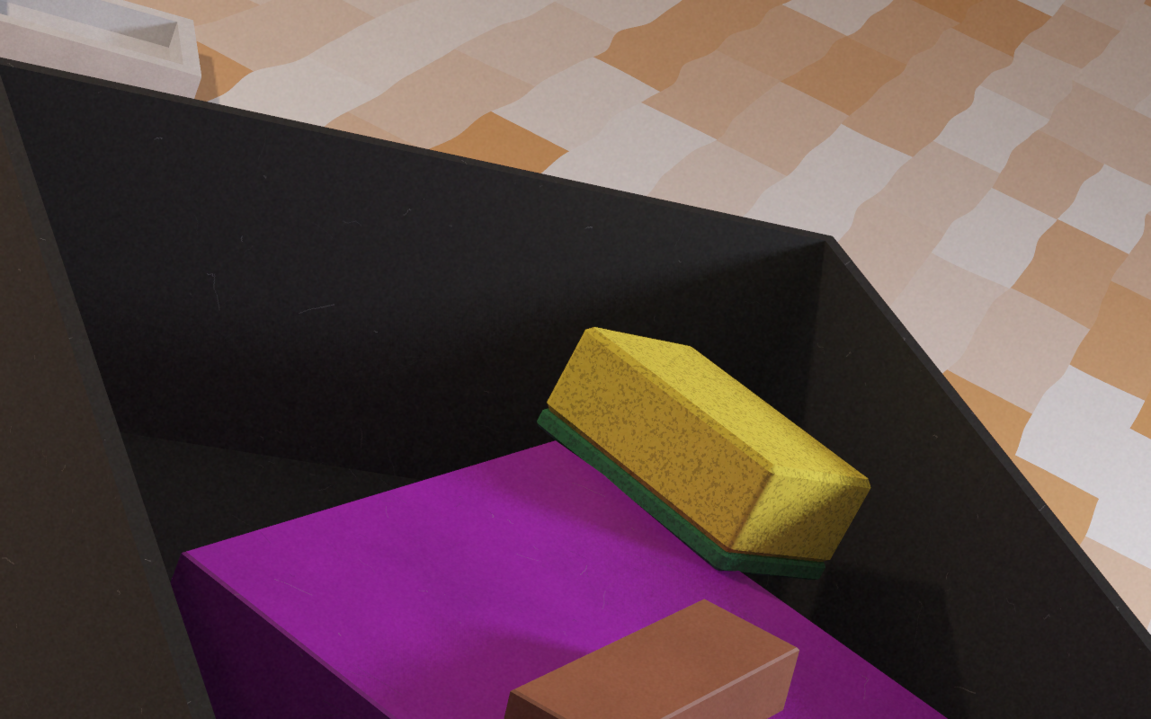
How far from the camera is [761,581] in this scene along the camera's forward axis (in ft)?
3.172

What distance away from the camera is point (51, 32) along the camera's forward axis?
3.800 ft

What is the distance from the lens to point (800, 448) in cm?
85.8

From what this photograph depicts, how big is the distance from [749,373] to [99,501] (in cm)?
36.7

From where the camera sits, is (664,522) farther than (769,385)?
No

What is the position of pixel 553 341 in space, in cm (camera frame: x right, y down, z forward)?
(-0.7, -0.6, 95.3)

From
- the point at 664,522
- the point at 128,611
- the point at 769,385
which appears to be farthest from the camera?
the point at 769,385

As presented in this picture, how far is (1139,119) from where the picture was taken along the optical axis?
1.708m

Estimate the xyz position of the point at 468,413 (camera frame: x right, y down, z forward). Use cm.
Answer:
(-3.6, 1.8, 95.7)

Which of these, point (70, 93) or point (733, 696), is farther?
point (70, 93)

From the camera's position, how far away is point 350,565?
758mm

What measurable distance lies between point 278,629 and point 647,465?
0.551 ft

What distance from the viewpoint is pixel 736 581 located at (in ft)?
2.727

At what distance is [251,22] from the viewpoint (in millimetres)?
1299

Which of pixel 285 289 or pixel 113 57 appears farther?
pixel 113 57

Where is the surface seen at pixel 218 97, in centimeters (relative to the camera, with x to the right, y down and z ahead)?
(-15.1, -11.1, 120.5)

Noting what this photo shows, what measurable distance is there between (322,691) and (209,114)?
0.227 metres

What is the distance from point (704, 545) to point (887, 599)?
8.9 cm

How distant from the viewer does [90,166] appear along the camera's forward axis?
34.08 inches

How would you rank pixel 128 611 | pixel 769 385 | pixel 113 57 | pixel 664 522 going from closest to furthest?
1. pixel 128 611
2. pixel 664 522
3. pixel 769 385
4. pixel 113 57

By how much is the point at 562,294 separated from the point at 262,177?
0.115 metres

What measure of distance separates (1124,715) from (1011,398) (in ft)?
1.521

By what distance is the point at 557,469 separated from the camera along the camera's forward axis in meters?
0.852
